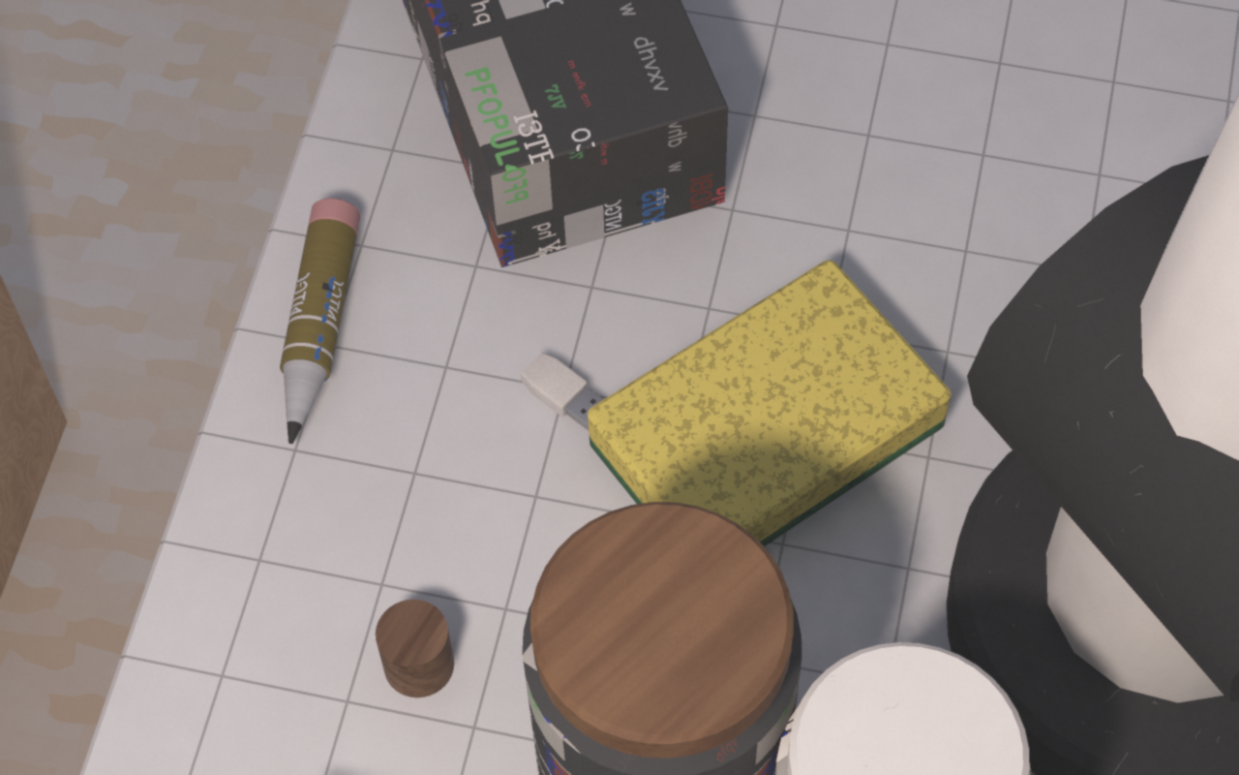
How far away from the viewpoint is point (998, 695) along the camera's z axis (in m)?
0.683

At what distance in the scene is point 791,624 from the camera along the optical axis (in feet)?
2.250

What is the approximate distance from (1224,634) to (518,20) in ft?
1.204

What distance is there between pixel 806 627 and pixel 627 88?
205 millimetres

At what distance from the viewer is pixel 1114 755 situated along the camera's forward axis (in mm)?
782

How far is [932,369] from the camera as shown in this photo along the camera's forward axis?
2.930 feet

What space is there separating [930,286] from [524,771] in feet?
0.796

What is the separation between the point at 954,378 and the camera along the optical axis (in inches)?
35.08

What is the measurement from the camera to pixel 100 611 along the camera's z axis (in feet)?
5.131

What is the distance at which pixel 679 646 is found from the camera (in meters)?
0.682

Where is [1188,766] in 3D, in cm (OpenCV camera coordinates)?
(18.3, 12.2, 77.9)

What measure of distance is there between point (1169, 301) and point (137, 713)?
386 mm

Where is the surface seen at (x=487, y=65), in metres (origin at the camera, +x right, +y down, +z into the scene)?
(-0.048, -0.118, 0.886)

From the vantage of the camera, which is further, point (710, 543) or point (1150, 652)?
point (1150, 652)

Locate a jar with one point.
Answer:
(661, 648)

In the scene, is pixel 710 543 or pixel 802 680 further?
pixel 802 680

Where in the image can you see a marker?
(317,306)

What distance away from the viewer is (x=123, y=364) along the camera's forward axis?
165.4 cm

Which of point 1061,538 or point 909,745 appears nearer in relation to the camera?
point 909,745
